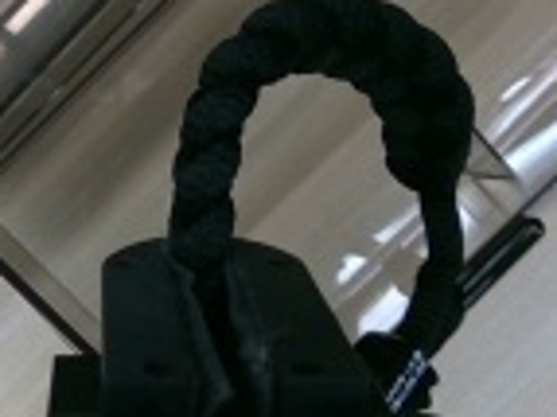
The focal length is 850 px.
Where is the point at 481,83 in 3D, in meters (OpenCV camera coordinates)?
(0.045, -0.028, 0.205)

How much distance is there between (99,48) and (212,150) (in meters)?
0.101

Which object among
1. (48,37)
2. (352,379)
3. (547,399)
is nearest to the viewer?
(352,379)

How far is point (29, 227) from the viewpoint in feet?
0.615

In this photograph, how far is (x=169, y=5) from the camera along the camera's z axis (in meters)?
0.191

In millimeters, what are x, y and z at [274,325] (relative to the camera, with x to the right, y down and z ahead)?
(-1, 12, 88)

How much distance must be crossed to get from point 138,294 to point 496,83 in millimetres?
132

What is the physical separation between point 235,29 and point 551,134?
7.7 cm

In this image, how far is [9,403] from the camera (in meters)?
0.189

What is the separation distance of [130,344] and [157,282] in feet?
0.065

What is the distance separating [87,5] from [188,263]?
0.102 meters

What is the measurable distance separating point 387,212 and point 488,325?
3.6 centimetres

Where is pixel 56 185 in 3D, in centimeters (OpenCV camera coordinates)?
(-5.1, -0.5, 18.8)

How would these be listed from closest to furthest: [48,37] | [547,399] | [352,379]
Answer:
[352,379] → [48,37] → [547,399]

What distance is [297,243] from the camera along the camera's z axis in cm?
19.8

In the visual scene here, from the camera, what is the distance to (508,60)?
0.206m

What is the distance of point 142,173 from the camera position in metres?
0.192

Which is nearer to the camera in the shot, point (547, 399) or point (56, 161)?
point (56, 161)

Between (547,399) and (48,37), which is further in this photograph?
(547,399)

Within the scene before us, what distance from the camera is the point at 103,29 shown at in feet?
0.618

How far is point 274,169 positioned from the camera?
0.644 feet

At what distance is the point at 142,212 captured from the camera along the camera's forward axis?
19.2cm

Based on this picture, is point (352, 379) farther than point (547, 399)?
No
